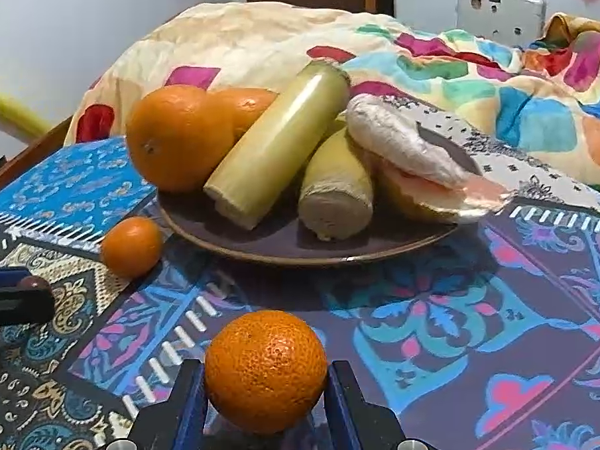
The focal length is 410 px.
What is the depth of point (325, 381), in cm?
11.5
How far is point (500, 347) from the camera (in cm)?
14.8
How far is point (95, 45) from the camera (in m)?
1.413
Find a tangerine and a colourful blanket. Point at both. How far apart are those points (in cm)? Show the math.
Tangerine: at (264, 370), depth ≈ 10.6 cm
Colourful blanket: at (571, 99), depth ≈ 44.5 cm
Gap in the image plane ≈ 54.9 cm
Depth gap = 44.5 - 10.6 = 33.9 cm
Straight-line distance = √(gap in the image plane² + depth gap²) = √(54.9² + 33.9²) = 64.5 cm
